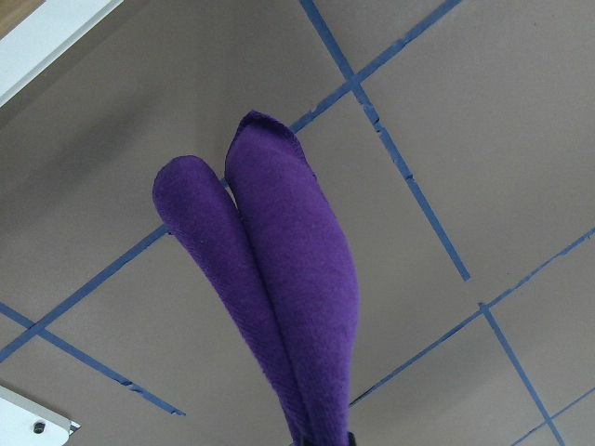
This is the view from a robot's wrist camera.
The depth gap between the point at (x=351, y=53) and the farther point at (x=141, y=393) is 0.12m.
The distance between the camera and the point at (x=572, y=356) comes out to 0.75m.
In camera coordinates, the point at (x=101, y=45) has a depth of 0.34m.
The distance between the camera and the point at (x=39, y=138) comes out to 0.36m.
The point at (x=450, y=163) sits 0.49m from the camera.
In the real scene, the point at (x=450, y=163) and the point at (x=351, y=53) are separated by 0.18m, point to point.
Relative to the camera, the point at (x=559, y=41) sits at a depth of 0.45m.
